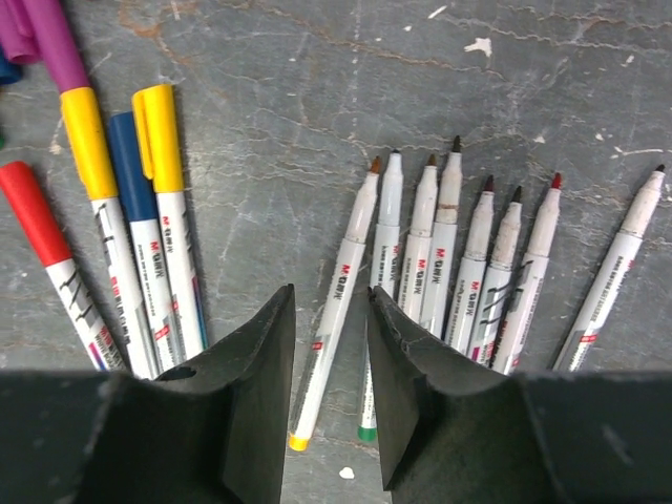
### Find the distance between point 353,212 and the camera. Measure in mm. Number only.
170

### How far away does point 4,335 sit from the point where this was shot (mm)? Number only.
178

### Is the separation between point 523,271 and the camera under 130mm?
No.

